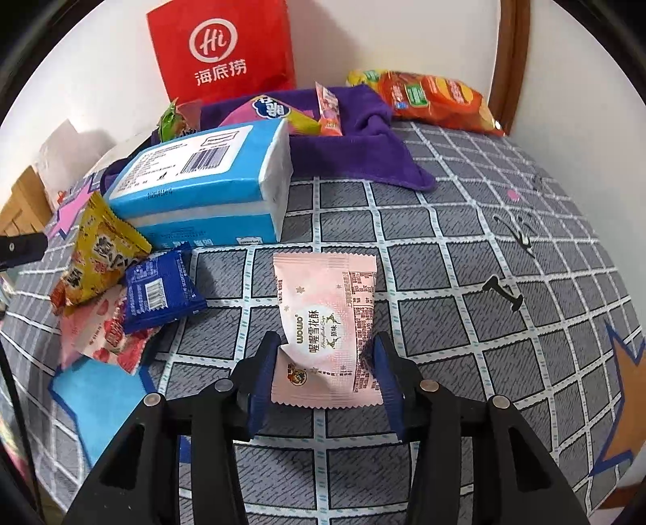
What distance is the point at (327, 279) from the camera at, in cm? Roughly is fine. Leave out the unit. Answer: 12
Find the depth of the blue packet at (162, 292). [cm] Roughly is fine. Leave out the unit. Answer: 12
Taking the pink packet at (328, 328) as the reference, how far behind it is the point at (312, 61) in depth, in cm? Roughly is fine. Leave out the unit. Answer: 25
Work out how far the point at (517, 244) is from the camera's viewpoint. [cm] Roughly is fine. Leave out the unit. Answer: 15
Quick one: the point at (174, 235) or the point at (158, 292), which is farther out from the camera? Answer: point at (174, 235)
the depth at the point at (177, 293), in cm? Roughly is fine. Leave out the unit. Answer: 12
